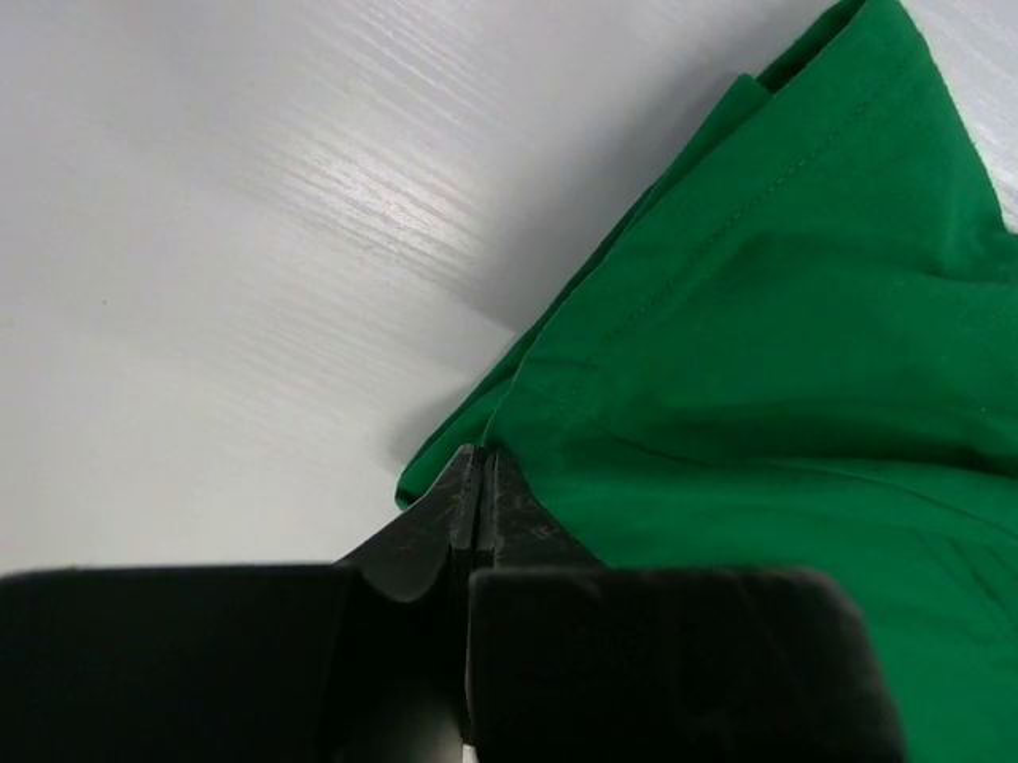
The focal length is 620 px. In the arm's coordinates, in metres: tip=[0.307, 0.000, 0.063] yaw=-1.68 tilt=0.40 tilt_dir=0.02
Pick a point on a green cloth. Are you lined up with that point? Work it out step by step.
Green cloth: pixel (772, 377)
Spot straight below the gripper: (501, 376)
Error right in the image ≈ 0.078 m
Error up in the image ≈ 0.005 m
Image right, in the arm's axes = (cos(yaw), sin(yaw)) = (cos(-1.68), sin(-1.68)) = (-0.109, -0.994)
Image up, in the arm's axes = (-sin(yaw), cos(yaw)) = (0.994, -0.109)
Move = error right × image right + error up × image up = 0.078 × (-0.109, -0.994) + 0.005 × (0.994, -0.109) = (-0.004, -0.078) m
New position = tip + move = (0.307, 0.000) + (-0.004, -0.078) = (0.303, -0.078) m
Length of the move = √((-0.004)² + (-0.078)²) = 0.078 m
Lined up (within 0.02 m)? 0.078 ≥ 0.02, so no
